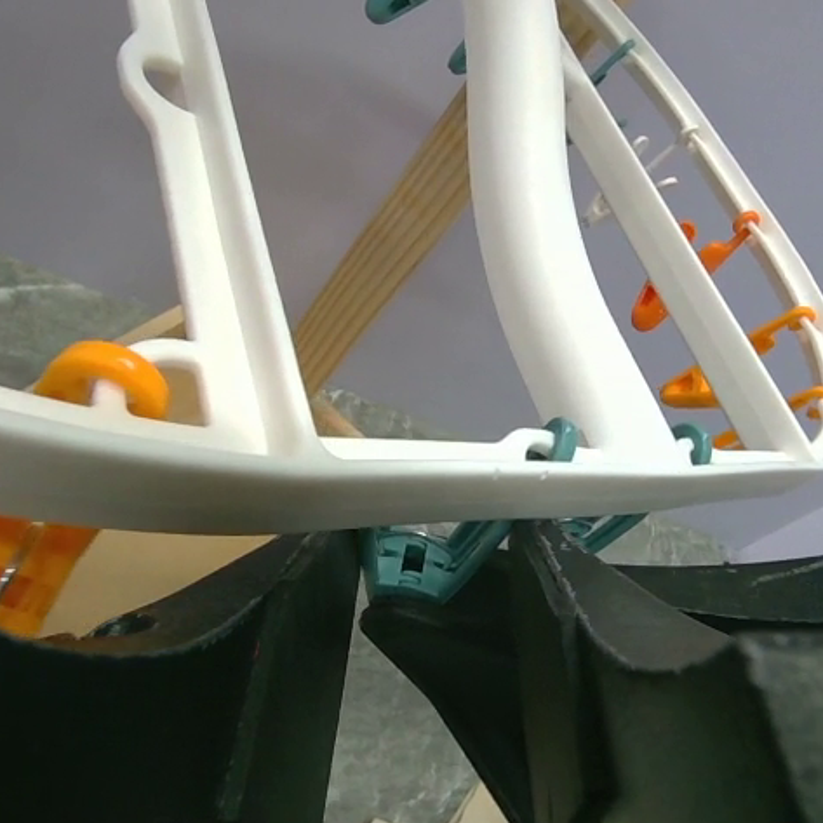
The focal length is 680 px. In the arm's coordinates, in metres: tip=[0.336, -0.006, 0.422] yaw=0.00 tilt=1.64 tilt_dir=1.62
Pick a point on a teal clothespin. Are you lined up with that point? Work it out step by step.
Teal clothespin: pixel (414, 561)
Spot straight below the gripper: (435, 502)
Offset right in the image: about 0.004 m
Offset up in the image: about -0.007 m
Image right, in the arm's axes = (cos(yaw), sin(yaw)) = (cos(0.00), sin(0.00)) = (1.000, 0.000)
Image up, in the arm's axes = (-sin(yaw), cos(yaw)) = (0.000, 1.000)
Move = offset right * image right + offset up * image up = 0.004 * (1.000, 0.000) + (-0.007) * (0.000, 1.000) = (0.004, -0.007) m
Target = tip + move = (0.336, -0.006) + (0.004, -0.007) = (0.340, -0.013) m
Distance to move = sqrt(0.004^2 + (-0.007)^2) = 0.008 m
Lined up (within 0.02 m)? 0.008 < 0.02, so yes
